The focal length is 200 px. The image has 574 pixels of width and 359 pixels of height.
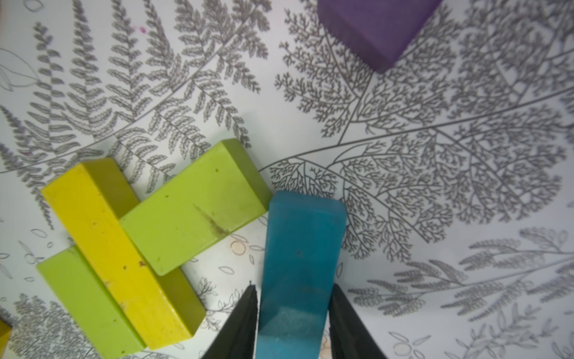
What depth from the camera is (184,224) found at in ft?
0.27

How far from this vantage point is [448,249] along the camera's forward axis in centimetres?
8.5

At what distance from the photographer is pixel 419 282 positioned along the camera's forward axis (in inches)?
3.55

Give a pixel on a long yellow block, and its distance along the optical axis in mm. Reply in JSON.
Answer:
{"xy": [115, 249], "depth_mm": 92}

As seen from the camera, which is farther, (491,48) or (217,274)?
(217,274)

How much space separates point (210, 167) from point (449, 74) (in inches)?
3.56

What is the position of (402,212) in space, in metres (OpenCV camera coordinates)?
(0.047, 0.012, 0.084)

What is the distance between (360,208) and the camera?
3.37 inches

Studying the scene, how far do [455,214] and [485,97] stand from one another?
0.04m

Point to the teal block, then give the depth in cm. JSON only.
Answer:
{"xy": [301, 249], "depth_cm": 7.7}

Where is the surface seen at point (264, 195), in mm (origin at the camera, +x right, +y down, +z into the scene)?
(-10, 6, 82)

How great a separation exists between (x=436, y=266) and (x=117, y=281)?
0.15 m

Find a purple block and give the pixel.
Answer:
(375, 28)

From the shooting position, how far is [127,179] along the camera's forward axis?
9.7cm

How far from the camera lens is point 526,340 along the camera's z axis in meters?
0.09

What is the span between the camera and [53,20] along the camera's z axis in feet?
0.27

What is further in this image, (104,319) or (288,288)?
(104,319)

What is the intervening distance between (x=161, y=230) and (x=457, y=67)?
0.13 m

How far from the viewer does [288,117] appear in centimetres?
8.1
